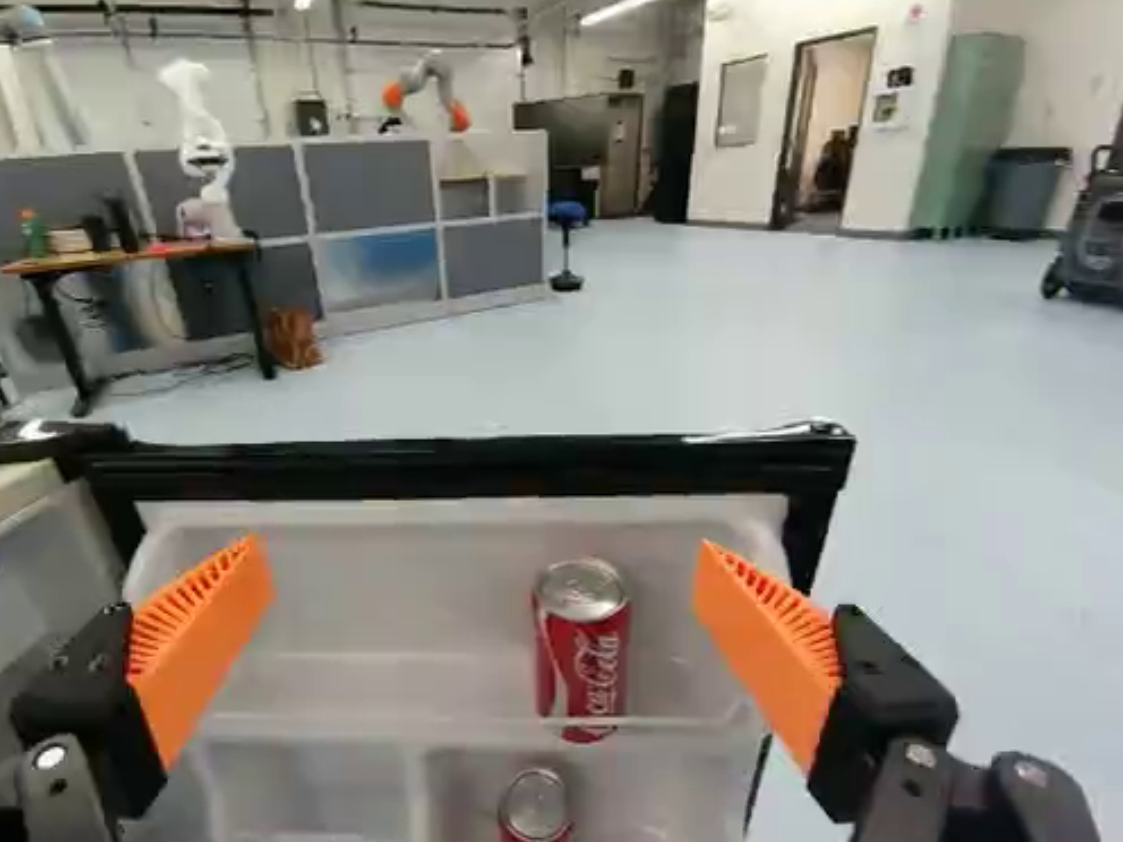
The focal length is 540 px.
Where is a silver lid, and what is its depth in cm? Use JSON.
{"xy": [580, 589], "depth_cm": 31.4}
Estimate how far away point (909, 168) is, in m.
5.470
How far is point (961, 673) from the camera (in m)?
1.086
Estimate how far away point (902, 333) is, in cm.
302.3
